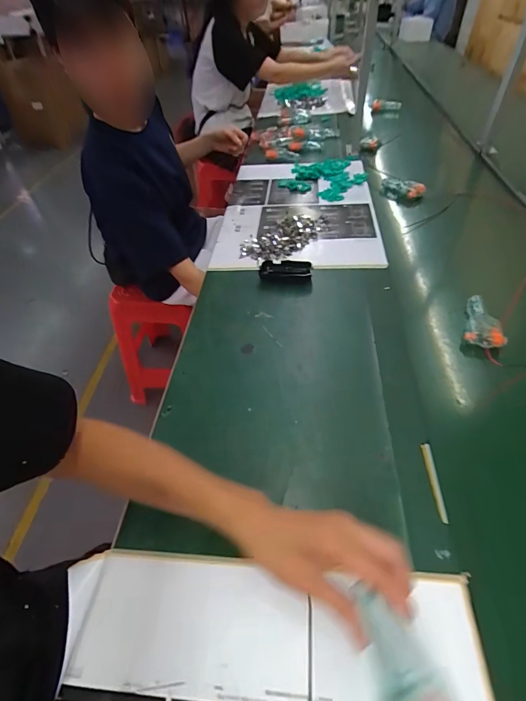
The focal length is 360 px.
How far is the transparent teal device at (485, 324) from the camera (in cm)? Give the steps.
Opposite edges: (480, 296), (480, 347)
True span ≈ 9.4 cm
Span in the image = 347 − 296 = 51 px
Distance = focal length × true span ÷ span in the image = 360 × 9.4 ÷ 51 = 66.4 cm
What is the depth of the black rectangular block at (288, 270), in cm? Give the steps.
Opposite edges: (258, 270), (311, 270)
True span ≈ 11.4 cm
Span in the image = 311 − 258 = 53 px
Distance = focal length × true span ÷ span in the image = 360 × 11.4 ÷ 53 = 77.4 cm
